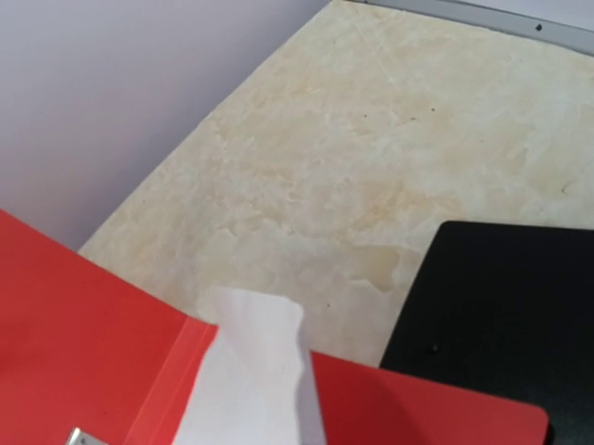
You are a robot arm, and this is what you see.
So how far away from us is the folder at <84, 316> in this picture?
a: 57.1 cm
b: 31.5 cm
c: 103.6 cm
b: 31.5 cm
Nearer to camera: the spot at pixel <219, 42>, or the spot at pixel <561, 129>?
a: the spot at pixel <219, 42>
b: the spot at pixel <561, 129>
b: the spot at pixel <561, 129>
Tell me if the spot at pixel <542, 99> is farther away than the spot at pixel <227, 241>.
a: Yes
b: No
b: No
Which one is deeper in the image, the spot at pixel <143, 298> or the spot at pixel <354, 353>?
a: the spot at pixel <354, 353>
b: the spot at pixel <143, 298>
b: the spot at pixel <143, 298>
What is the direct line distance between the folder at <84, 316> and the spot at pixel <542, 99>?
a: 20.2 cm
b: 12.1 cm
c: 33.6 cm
c: 33.6 cm
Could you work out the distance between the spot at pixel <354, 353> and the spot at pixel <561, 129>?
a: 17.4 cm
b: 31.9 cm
a: 17.4 cm
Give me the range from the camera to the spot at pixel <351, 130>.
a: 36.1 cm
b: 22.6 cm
a: 36.1 cm
